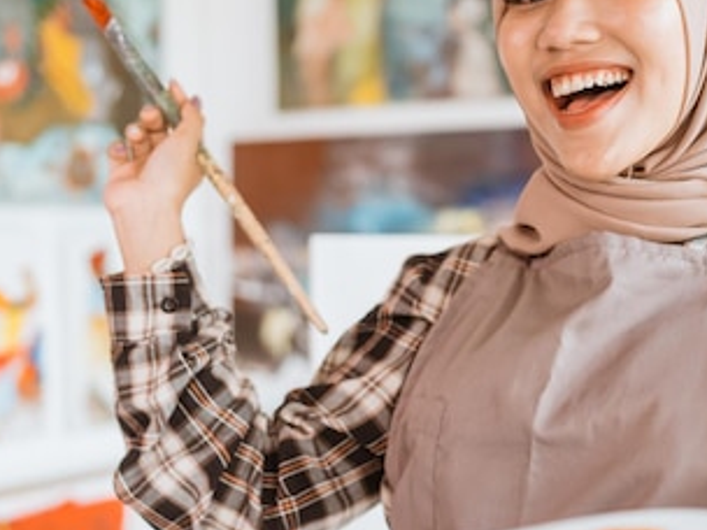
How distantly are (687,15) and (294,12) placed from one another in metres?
1.55

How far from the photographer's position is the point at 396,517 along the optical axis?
1.06m

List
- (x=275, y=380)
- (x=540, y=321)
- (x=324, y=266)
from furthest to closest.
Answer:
1. (x=275, y=380)
2. (x=324, y=266)
3. (x=540, y=321)

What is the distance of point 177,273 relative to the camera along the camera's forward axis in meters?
1.09

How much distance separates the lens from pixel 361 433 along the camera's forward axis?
3.69 feet

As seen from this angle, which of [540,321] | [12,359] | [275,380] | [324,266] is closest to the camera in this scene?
[540,321]

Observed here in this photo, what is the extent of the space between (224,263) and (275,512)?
4.92 ft

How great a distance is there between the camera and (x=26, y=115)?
2111 mm

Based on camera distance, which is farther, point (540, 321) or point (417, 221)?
point (417, 221)

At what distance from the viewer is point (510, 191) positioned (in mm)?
2250

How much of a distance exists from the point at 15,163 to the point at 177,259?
3.55 feet

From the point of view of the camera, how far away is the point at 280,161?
2494 mm

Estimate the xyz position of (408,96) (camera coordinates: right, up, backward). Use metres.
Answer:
(0.10, 0.30, -2.36)

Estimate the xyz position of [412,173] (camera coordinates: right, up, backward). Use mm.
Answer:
(107, 165, -2349)

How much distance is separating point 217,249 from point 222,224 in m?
0.05

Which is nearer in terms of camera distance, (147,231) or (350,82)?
(147,231)

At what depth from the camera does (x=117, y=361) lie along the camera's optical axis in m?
1.08

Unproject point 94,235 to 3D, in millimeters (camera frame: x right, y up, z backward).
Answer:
(-439, 49, -2234)

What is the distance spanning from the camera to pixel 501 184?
2261mm

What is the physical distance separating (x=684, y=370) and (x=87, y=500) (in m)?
1.49

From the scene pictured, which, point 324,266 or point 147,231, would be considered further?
point 324,266

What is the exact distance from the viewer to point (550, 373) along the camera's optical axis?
970 millimetres

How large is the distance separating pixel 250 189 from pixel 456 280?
1.42 m
